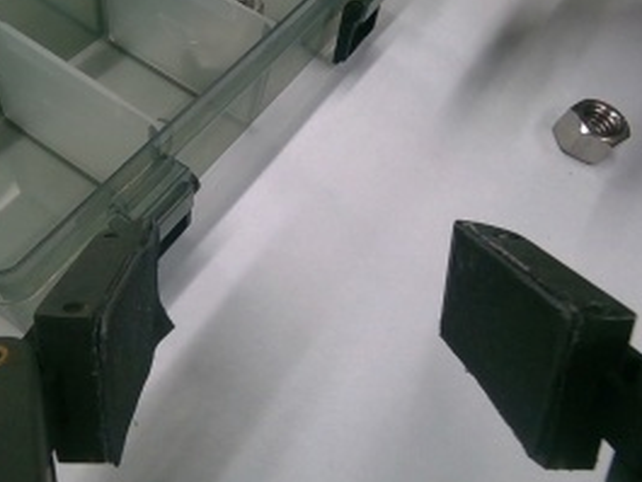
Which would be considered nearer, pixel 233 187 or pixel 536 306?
pixel 536 306

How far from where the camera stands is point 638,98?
24.3 centimetres

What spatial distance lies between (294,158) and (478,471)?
107 millimetres

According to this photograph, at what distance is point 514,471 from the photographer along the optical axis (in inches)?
5.76

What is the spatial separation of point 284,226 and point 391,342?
47 mm

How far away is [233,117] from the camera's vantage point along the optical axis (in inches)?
6.07

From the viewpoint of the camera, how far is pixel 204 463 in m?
0.12

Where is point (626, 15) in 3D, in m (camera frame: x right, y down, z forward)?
(0.144, -0.108, 0.274)

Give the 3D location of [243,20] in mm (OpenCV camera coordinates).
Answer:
(-22, -62, 147)

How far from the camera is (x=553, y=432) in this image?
2.60 inches

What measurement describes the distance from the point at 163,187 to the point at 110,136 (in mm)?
25

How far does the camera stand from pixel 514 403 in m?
0.07

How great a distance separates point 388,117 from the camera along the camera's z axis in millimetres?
200

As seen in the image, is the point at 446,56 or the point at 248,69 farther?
the point at 446,56

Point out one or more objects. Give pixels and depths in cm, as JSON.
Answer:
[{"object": "nut", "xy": [592, 127], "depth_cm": 20.5}]

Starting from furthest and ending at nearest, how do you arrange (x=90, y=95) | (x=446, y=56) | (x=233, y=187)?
(x=446, y=56), (x=233, y=187), (x=90, y=95)

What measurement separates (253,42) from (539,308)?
0.12 metres

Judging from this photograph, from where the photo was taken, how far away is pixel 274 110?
0.19 metres
